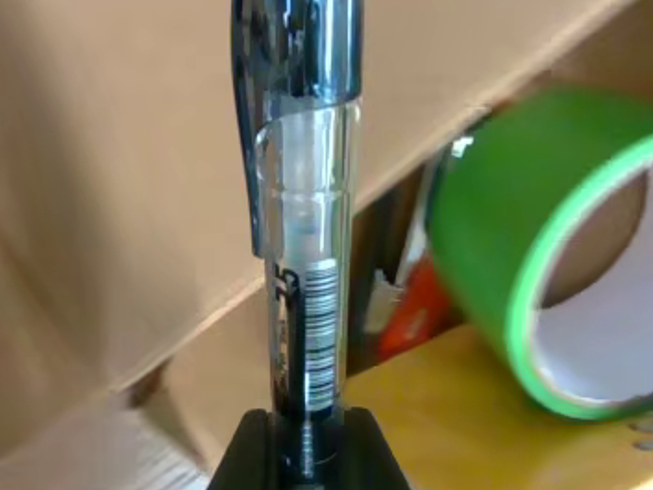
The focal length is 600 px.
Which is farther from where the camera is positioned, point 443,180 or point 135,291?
point 443,180

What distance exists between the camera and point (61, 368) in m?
0.13

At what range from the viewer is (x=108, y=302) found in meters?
0.13

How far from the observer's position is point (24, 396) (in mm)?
123

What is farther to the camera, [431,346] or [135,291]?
[431,346]

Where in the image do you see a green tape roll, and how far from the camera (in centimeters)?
(518, 208), 15.3 centimeters

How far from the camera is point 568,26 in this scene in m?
0.10

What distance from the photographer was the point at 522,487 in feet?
0.53

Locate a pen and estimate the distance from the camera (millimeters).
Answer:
(300, 171), 68 millimeters

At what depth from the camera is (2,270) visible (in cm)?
13.0

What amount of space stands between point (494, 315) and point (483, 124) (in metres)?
0.06

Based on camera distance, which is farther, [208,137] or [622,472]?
[622,472]

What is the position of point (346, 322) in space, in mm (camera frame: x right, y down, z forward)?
(7, 28, 218)

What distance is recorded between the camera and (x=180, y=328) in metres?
0.13

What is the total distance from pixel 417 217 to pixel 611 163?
0.07 meters

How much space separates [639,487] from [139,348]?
0.13 m

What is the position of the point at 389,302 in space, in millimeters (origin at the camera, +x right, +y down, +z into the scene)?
(22, 20, 213)

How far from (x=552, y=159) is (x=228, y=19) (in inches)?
3.46

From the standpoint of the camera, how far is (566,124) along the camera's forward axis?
16.1cm
